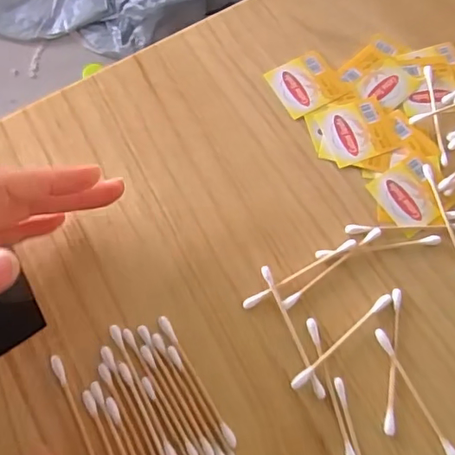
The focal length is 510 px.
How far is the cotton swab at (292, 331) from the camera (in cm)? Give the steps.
Edge pixels: (263, 266), (323, 399)
Actual size ≈ 7.6 cm
Size in the image = √((323 − 263)² + (399 − 266)²) = 146 px
Distance = focal length × actual size ÷ size in the image = 510 × 7.6 ÷ 146 = 26.5 cm
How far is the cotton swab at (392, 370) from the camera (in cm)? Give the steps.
Edge pixels: (395, 289), (390, 436)
Actual size ≈ 7.6 cm
Size in the image = √((395 − 390)² + (436 − 289)²) = 147 px
Distance = focal length × actual size ÷ size in the image = 510 × 7.6 ÷ 147 = 26.4 cm
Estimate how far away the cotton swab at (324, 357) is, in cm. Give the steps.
Edge pixels: (292, 388), (389, 294)
Actual size ≈ 7.0 cm
Size in the image = √((389 − 292)² + (388 − 294)²) = 135 px
Distance = focal length × actual size ÷ size in the image = 510 × 7.0 ÷ 135 = 26.4 cm
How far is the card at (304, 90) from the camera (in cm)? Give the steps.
Edge pixels: (277, 98), (333, 69)
Actual size ≈ 4.1 cm
Size in the image = √((333 − 277)² + (98 − 69)²) = 63 px
Distance = focal length × actual size ÷ size in the image = 510 × 4.1 ÷ 63 = 33.2 cm
